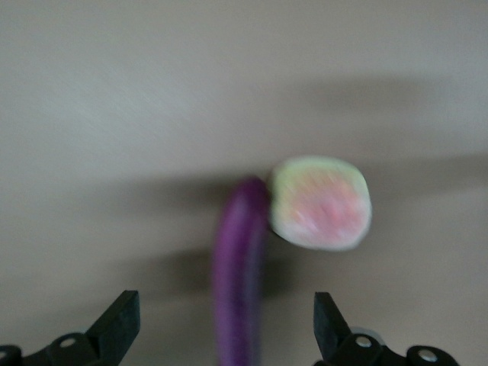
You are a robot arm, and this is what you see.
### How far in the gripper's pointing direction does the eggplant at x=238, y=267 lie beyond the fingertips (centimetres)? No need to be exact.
5 centimetres from the fingertips.

